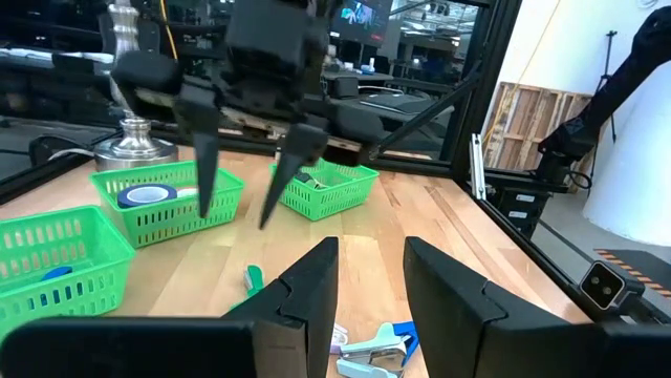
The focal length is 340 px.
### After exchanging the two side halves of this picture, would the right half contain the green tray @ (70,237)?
yes

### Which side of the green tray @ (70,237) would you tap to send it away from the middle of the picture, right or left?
right

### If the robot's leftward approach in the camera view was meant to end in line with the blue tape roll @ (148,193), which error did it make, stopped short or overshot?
stopped short

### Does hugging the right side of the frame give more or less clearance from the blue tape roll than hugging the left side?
more

